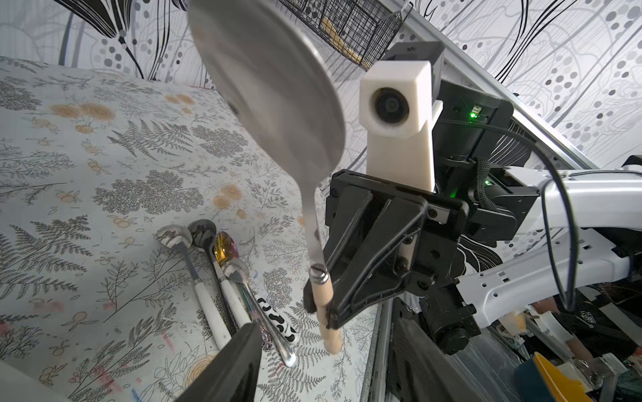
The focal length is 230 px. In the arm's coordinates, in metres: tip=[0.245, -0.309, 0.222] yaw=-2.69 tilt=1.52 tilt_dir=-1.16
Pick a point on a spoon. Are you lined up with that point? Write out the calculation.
Spoon: at (172, 235)
Spot straight below the gripper: below the picture
Error right in the picture: about -0.111 m
Error up in the picture: about 0.190 m
Picture right, in the arm's axes = (cos(yaw), sin(yaw)) = (cos(-2.69), sin(-2.69)) = (-0.900, -0.436)
Picture up, in the arm's axes = (-sin(yaw), cos(yaw)) = (0.436, -0.900)
Move = error right * picture right + error up * picture up = -0.111 * (-0.900, -0.436) + 0.190 * (0.436, -0.900) = (0.183, -0.123) m
New position = tip + move = (0.245, -0.309) + (0.183, -0.123) = (0.428, -0.432) m
Distance to move = sqrt(0.183^2 + (-0.123)^2) = 0.220 m
Lined up (within 0.02 m)? 0.220 >= 0.02, so no
